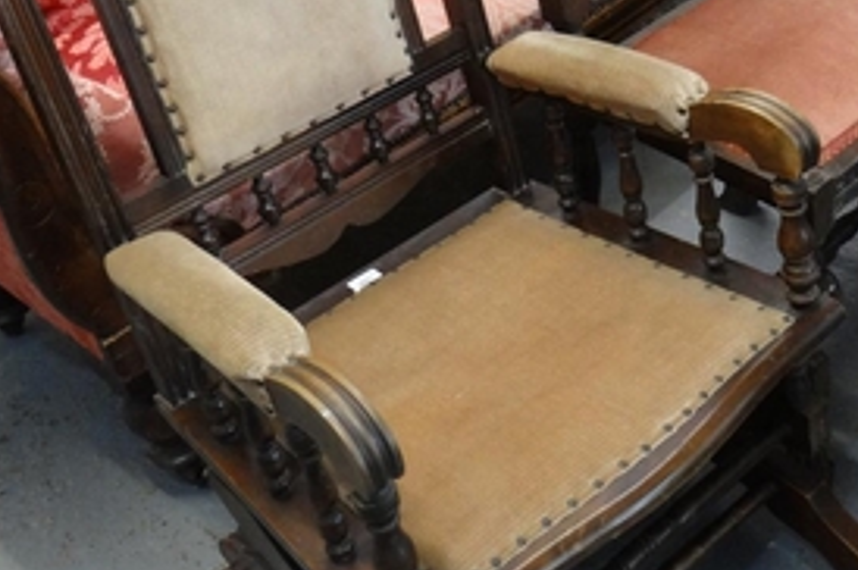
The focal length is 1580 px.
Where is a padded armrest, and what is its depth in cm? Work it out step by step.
Pixel: (659, 98)
Endpoints: (499, 48), (818, 148)
Size in the image = √((818 − 499)² + (148 − 48)²) = 334 px
True size ≈ 35.0 cm
Depth = focal length × true size ÷ size in the image = 1580 × 35.0 ÷ 334 = 165.6 cm
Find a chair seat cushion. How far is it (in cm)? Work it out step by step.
Pixel: (533, 383)
Endpoints: (396, 433), (771, 308)
Size in the image = √((771 − 396)² + (433 − 308)²) = 395 px
True size ≈ 40.3 cm
Depth = focal length × true size ÷ size in the image = 1580 × 40.3 ÷ 395 = 161.2 cm
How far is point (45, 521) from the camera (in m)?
2.12
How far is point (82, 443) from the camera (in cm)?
223.8
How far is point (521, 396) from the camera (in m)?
1.58
